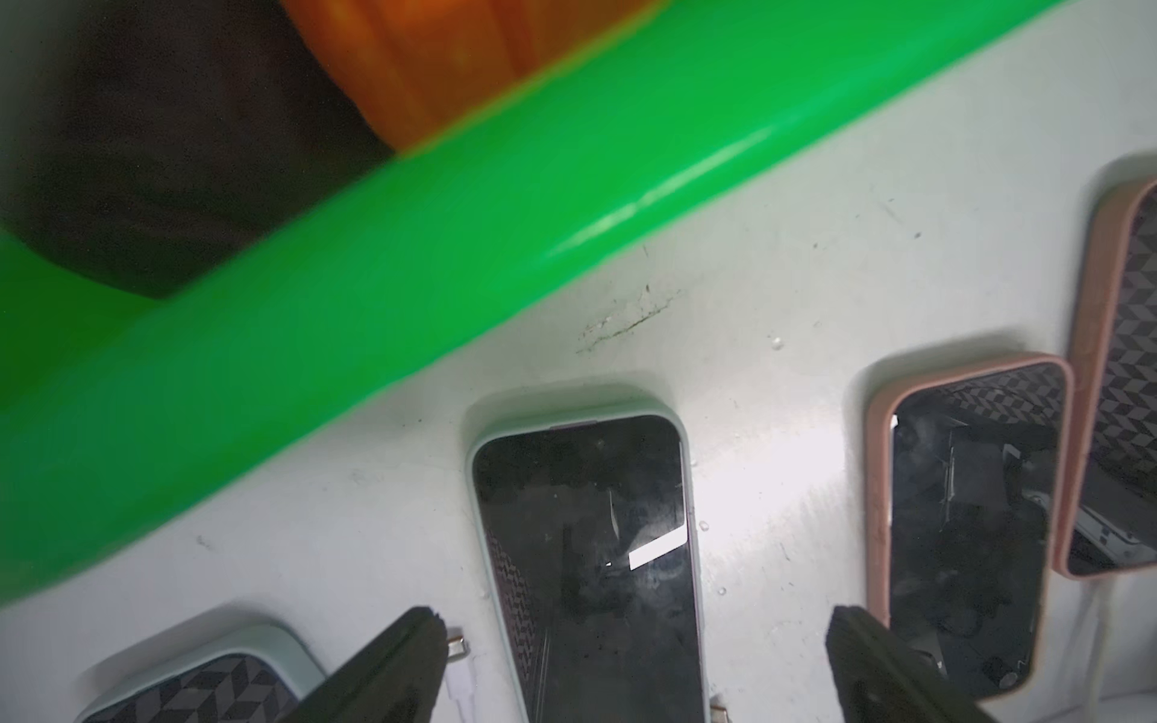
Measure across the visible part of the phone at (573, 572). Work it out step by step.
True span ≈ 7.7 cm
Edges: (491, 580), (696, 562)
Span in pixels = √((696 − 491)² + (580 − 562)²) = 206 px
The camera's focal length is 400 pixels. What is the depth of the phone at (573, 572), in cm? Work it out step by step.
Distance from the camera = focal length × true span ÷ span in pixels = 400 × 7.7 ÷ 206 = 15.0 cm
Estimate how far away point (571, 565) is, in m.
0.150
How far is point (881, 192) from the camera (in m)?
0.136
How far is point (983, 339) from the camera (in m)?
0.152
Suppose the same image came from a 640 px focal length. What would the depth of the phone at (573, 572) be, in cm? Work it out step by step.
Distance from the camera = focal length × true span ÷ span in pixels = 640 × 7.7 ÷ 206 = 23.9 cm
